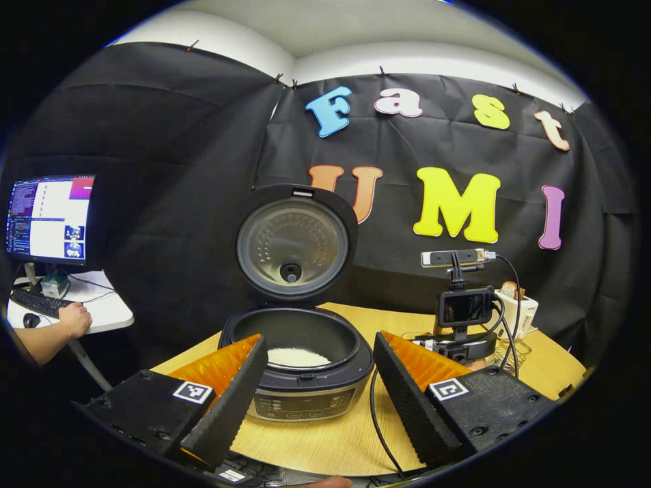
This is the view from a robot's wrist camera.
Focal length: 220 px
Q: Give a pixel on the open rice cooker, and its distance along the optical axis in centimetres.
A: [297, 340], 36.9 cm
